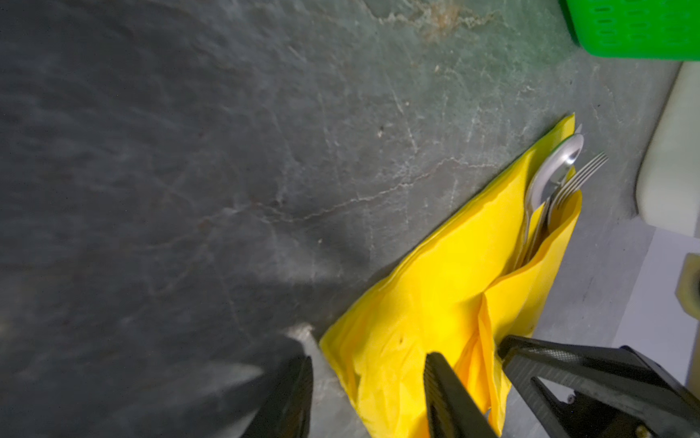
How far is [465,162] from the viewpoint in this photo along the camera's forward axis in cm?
12.2

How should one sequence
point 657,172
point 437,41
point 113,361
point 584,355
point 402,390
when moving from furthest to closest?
point 657,172
point 584,355
point 402,390
point 437,41
point 113,361

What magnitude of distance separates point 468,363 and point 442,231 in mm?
89

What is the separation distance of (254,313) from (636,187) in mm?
450

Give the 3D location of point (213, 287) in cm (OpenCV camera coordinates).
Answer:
(-3.7, 1.7, 7.5)

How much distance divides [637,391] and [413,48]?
0.190 metres

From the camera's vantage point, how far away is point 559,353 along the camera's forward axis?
6.46 inches

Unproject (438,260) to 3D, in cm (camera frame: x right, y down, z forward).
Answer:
(4.1, 1.7, 12.3)

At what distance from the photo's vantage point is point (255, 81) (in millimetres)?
69

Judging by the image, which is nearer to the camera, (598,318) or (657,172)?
(657,172)

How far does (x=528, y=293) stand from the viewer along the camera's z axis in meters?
0.171

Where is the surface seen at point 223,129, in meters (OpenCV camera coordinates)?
(-0.031, -0.020, 0.068)

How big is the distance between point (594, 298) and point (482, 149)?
0.342 m

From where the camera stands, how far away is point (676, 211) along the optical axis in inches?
11.43

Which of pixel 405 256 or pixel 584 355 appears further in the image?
pixel 584 355

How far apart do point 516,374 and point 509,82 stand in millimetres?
153

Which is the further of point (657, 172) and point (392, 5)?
point (657, 172)

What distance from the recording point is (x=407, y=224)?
111 millimetres

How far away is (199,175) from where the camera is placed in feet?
0.221

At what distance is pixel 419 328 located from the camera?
12.4cm

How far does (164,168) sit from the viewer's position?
0.063m

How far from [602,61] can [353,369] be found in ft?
0.801

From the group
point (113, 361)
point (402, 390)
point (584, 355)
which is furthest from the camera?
point (584, 355)
